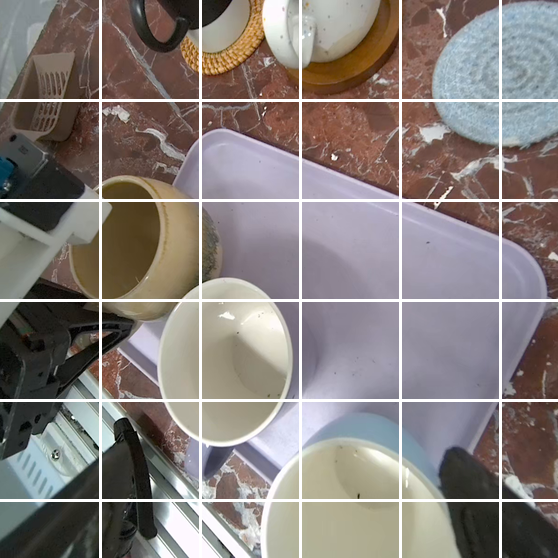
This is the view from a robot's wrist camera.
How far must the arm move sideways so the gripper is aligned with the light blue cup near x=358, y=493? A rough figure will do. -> Right by 0.06 metres
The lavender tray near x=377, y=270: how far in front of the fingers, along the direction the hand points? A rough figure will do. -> 0.16 metres
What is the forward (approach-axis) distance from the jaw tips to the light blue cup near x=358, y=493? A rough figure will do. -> 0.07 metres
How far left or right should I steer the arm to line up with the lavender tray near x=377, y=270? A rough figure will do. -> Right by 0.08 metres
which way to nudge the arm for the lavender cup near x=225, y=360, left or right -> Left
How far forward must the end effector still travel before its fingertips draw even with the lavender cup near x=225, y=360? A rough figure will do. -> 0.14 metres
